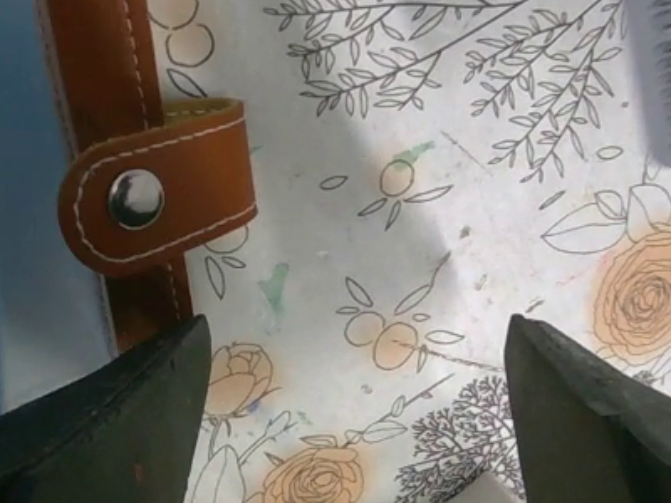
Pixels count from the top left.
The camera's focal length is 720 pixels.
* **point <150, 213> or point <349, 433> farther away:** point <349, 433>
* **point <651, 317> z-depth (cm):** 20.1
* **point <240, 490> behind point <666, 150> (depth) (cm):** 7.7
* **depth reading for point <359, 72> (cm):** 14.7
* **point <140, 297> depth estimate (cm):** 14.2
